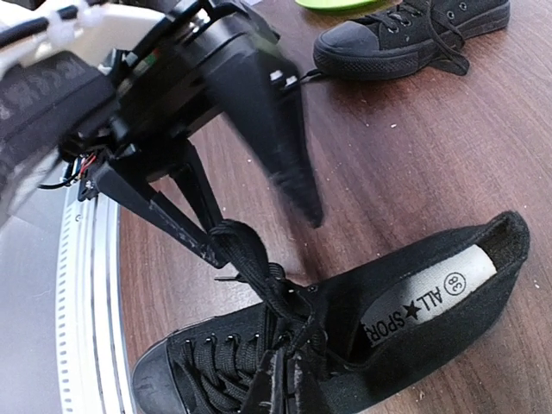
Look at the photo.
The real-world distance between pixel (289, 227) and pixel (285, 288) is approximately 3.7 inches.
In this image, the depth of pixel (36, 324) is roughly 11.0 inches.
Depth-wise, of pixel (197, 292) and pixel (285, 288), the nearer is pixel (285, 288).
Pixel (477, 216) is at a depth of 6.5 inches.
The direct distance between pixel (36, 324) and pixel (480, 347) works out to 19.0 inches.
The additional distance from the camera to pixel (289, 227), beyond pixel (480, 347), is 3.3 inches.
